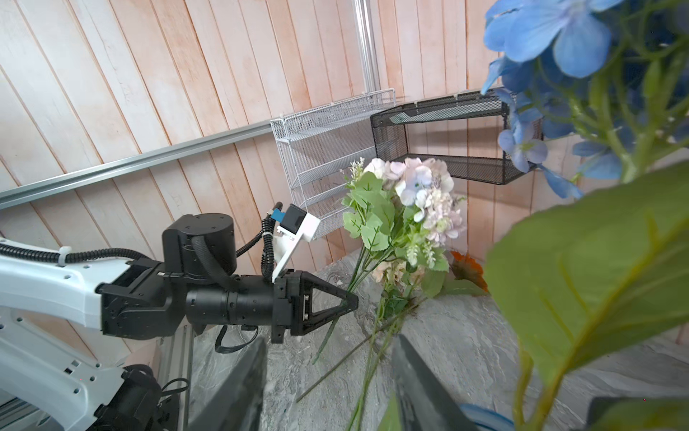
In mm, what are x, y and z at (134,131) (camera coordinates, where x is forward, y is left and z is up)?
(543, 438, 169)

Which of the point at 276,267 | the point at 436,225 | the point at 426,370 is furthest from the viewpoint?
the point at 276,267

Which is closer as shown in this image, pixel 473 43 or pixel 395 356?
pixel 395 356

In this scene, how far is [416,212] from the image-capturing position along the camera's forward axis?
273 mm

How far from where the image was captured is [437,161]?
27.9 cm

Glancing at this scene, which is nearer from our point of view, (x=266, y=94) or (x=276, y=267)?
(x=276, y=267)

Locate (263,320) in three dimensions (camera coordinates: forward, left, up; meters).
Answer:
(0.281, 0.076, -0.119)

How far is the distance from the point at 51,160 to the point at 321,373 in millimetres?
682

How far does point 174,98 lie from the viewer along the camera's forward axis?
561 mm

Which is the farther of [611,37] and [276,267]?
[276,267]

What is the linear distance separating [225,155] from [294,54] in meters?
0.316

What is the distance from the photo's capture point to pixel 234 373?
73 millimetres

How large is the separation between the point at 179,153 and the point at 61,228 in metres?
0.290

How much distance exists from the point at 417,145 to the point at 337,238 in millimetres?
378

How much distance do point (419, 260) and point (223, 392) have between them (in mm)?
256

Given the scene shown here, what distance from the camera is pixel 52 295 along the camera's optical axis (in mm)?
255

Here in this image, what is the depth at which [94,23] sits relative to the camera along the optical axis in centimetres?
48.2

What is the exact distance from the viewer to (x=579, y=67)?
8.9cm

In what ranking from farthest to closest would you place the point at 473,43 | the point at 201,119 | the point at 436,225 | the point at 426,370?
the point at 201,119 > the point at 473,43 > the point at 436,225 > the point at 426,370

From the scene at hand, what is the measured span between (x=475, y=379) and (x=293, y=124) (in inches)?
23.64

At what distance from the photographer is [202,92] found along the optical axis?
582mm

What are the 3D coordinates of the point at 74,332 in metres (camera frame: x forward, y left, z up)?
(0.582, 0.615, -0.275)

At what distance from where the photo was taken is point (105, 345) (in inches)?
24.33
